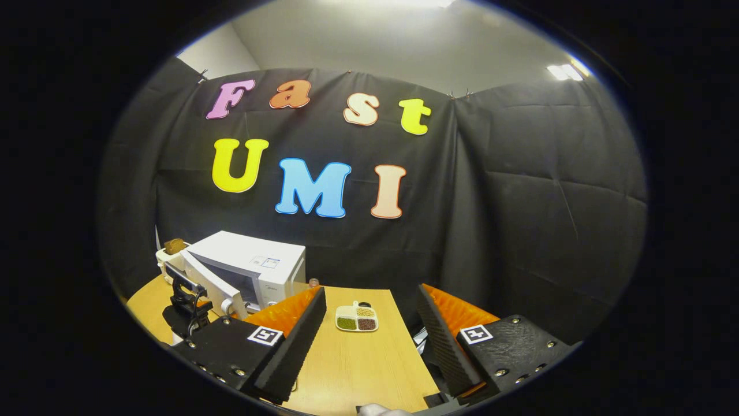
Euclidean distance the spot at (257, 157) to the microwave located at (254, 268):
24 in
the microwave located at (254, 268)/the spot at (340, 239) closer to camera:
The microwave located at (254, 268)
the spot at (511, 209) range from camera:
21 in
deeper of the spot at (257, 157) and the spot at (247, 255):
The spot at (257, 157)
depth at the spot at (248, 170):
29 in
